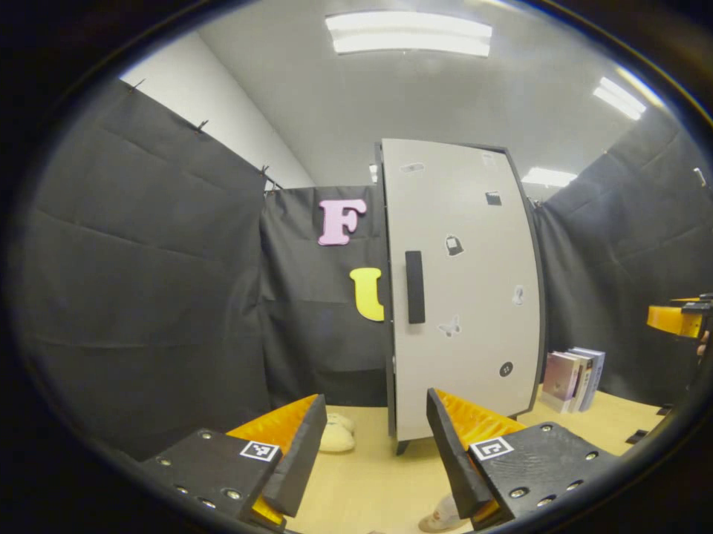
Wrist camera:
Q1. What's the camera depth reading for point <357, 418>?
A1. Judging by eye, point <357, 418> is 74.0 cm from the camera.

Q2. So how far away from us is point <307, 193> in this picture?
A2. The camera sees point <307, 193> at a depth of 148.7 cm.

Q3. How far apart, point to point, are point <272, 359> and point <307, 193>?
A3. The segment joining point <272, 359> and point <307, 193> has a length of 119.0 cm.

Q4. how far away is point <266, 278> from the camera in this shot
A4. Looking through the camera, point <266, 278> is about 130.1 cm away.

Q5. How far does the camera sit from point <232, 209>?
A5. Along the camera's viewing axis, point <232, 209> is 113.6 cm out.

Q6. Let me know the depth of point <267, 311>.
A6. Point <267, 311> has a depth from the camera of 124.7 cm.

Q7. Length of the straight line joining point <253, 345> and point <267, 311>?
A7. The 3D distance between point <253, 345> and point <267, 311> comes to 23.1 cm.

Q8. Depth of point <272, 359> from the viewer?
A8. Point <272, 359> has a depth from the camera of 117.1 cm.

